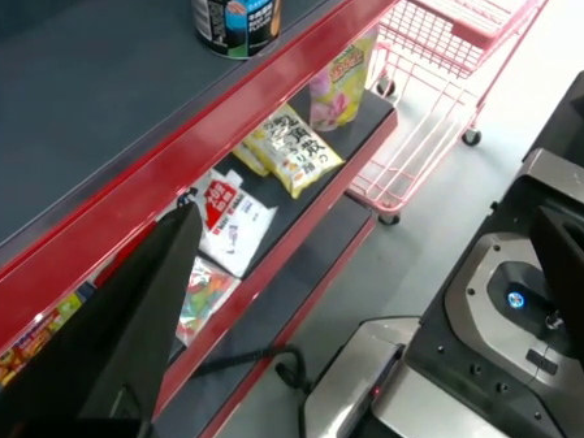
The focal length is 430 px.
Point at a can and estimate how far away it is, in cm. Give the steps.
Pixel: (237, 21)
Edge pixels: (197, 27), (278, 27)
Size in pixels = 278 - 197 = 81 px
Actual size ≈ 6.2 cm
Depth = focal length · actual size / size in pixels = 430 · 6.2 / 81 = 32.9 cm
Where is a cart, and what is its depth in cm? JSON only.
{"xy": [448, 35], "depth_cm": 80.2}
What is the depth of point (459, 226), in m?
1.52
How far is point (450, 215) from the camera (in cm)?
153.4
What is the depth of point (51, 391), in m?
0.07
